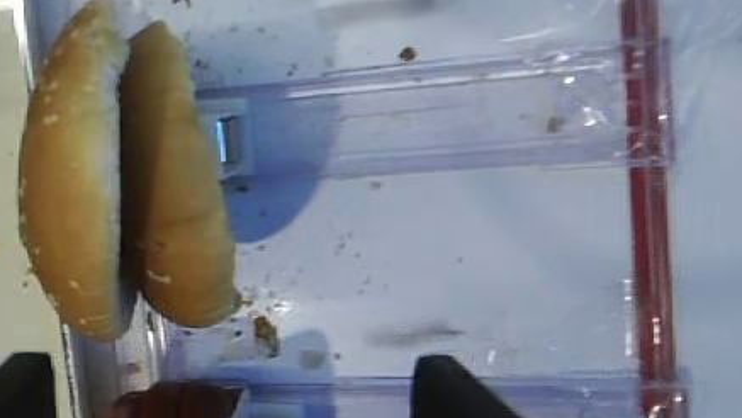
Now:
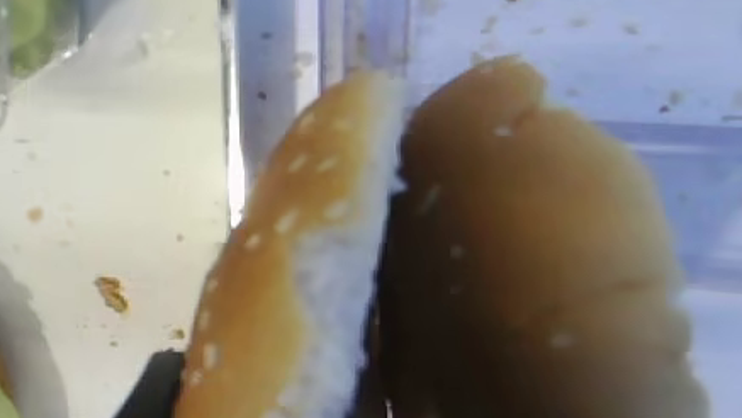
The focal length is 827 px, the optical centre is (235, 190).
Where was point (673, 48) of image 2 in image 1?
[284, 37]
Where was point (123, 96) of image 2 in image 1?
out of view
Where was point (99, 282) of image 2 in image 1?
out of view
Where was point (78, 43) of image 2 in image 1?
out of view
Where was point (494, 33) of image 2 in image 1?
[190, 40]
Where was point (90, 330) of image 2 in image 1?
out of view
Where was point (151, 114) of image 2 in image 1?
out of view
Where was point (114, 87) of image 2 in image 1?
out of view
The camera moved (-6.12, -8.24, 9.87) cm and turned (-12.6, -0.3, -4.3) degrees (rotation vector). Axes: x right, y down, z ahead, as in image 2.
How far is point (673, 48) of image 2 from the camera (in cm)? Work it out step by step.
In image 1: (284, 37)
Lens distortion: small
Without the rotation = (284, 37) rotated by (12.6, 0.3, 4.3) degrees = (311, -158)
Shift in x = 311 - 673 = -362 px
Pixels from centre = 311 - 235 = 76 px
Depth = (focal length * move right - pixels from centre * move ahead) / shift = (827 * (-6.12) - 76 * 9.87) / (-362) = (-5061.24 - 750.12) / (-362) = -5811.36 / (-362) = 16.1 cm
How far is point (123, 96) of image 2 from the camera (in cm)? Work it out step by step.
In image 1: out of view, so can't triangulate
Depth by eye ≈ 19.6 cm
